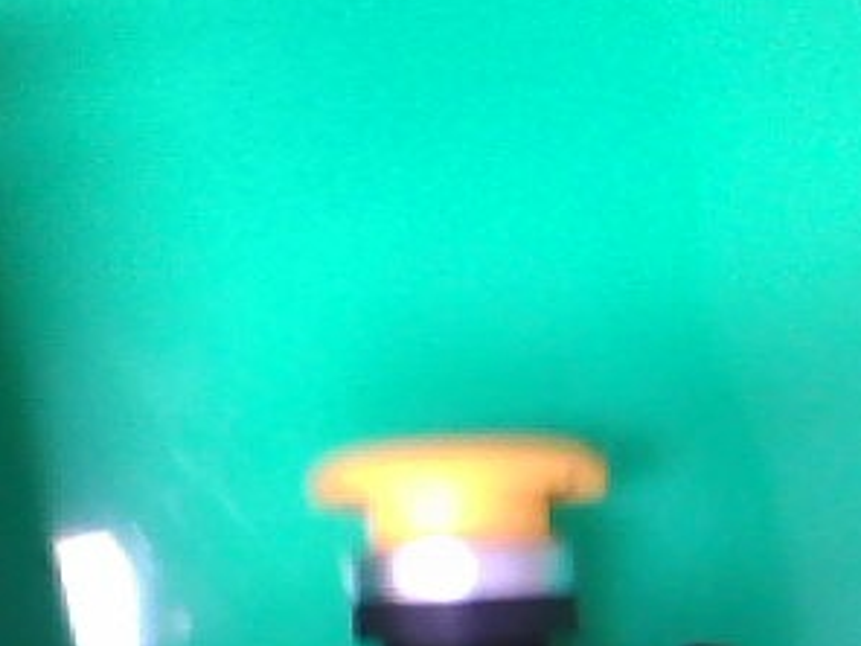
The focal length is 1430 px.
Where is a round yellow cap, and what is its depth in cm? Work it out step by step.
Pixel: (475, 484)
Edges: (457, 438), (461, 537)
Size in pixels = sqrt((461 - 457)**2 + (537 - 438)**2) = 99 px
Actual size ~ 1.1 cm
Depth = focal length * actual size / size in pixels = 1430 * 1.1 / 99 = 15.9 cm
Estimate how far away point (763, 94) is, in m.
0.213
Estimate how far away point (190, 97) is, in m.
0.207
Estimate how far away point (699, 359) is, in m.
0.209
